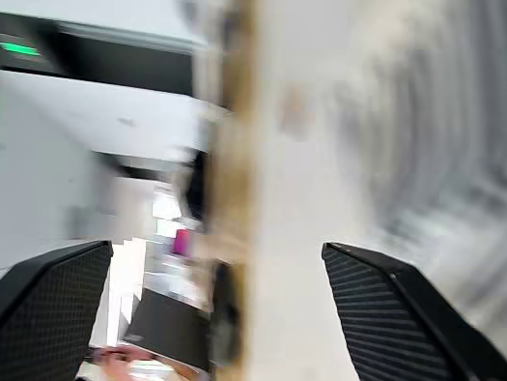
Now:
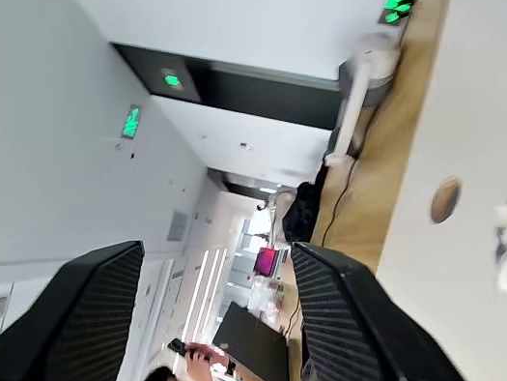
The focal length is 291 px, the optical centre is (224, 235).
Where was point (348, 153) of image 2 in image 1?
[218, 104]
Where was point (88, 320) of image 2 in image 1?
on the gripper
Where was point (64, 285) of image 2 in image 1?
on the gripper
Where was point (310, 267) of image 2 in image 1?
on the gripper
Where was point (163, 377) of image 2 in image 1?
out of view
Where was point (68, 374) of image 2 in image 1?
on the gripper
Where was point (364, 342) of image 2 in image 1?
on the gripper
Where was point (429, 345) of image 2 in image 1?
on the gripper
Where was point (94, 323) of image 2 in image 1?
on the gripper
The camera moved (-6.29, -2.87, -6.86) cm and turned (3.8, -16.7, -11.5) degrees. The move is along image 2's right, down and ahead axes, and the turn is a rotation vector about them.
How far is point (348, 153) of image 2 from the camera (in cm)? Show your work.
Same point in image 1: (218, 104)
Lens distortion: small
Without the rotation = (218, 104) rotated by (-3.8, 16.7, 11.5) degrees = (329, 131)
Parallax in y = 131 - 153 = -22 px
Pixels from centre = 131 - 235 = -104 px
Depth = (focal length * move down - pixels from centre * move ahead) / parallax = (291 * (-2.87) - (-104) * (-6.86)) / (-22) = (-835.17 - 713.44) / (-22) = -1548.61 / (-22) = 70.4 cm
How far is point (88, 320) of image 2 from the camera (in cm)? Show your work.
Same point in image 1: it moves with the camera, so can't triangulate
Estimated depth ≈ 6.7 cm
